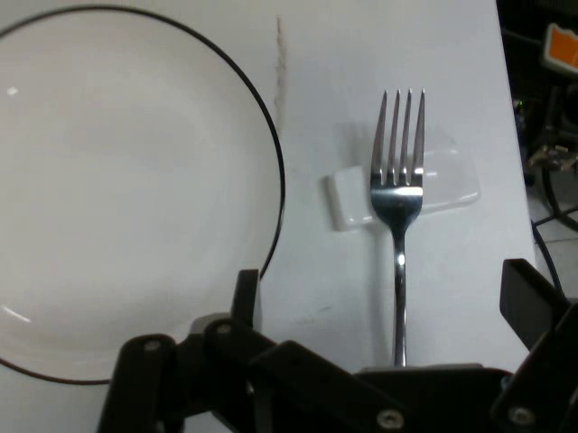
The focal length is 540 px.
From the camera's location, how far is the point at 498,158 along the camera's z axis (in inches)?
12.12

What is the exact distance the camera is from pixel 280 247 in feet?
0.980

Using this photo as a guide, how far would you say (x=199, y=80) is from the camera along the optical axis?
0.291 meters

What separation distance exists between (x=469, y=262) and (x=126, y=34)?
21.9cm

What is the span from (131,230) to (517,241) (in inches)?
8.26

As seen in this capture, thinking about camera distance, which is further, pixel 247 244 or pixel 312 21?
pixel 312 21

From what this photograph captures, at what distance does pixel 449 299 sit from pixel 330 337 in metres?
0.068

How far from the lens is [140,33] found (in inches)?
11.28

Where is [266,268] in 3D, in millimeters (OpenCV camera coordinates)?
(-11, 26, 272)

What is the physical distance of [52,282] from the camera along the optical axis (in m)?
0.284

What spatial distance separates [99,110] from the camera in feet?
0.971

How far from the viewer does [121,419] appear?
102mm

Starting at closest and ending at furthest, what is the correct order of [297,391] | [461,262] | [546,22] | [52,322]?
[297,391] → [52,322] → [461,262] → [546,22]

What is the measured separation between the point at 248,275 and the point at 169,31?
0.167 m

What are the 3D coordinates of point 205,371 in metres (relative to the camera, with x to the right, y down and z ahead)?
(-0.020, 0.038, 0.133)

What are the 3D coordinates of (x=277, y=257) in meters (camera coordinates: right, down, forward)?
(-0.007, 0.023, 0.298)

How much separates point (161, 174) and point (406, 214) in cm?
13.3

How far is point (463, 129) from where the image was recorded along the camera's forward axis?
1.014ft

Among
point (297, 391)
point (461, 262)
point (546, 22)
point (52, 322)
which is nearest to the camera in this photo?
point (297, 391)

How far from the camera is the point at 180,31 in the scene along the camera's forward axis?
0.930 feet

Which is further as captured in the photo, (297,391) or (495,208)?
(495,208)

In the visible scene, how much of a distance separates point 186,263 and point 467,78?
7.42 inches

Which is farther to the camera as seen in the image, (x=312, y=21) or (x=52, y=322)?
(x=312, y=21)
